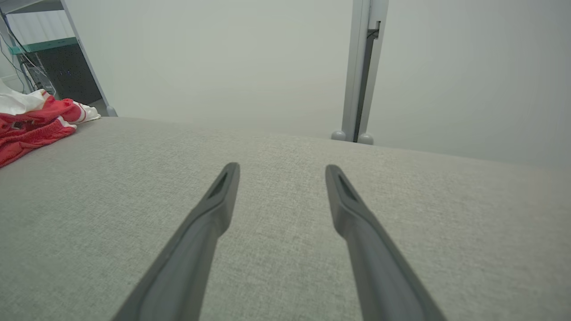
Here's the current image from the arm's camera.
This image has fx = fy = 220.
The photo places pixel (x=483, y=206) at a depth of 18.9 cm.
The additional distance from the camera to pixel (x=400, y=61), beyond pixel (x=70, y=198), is 24.4 cm.
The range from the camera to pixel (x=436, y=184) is 21.9 cm.
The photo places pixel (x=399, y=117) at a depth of 52.3 cm.
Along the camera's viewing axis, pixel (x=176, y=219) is 18.5 cm out.
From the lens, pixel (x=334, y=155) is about 27.5 cm away.
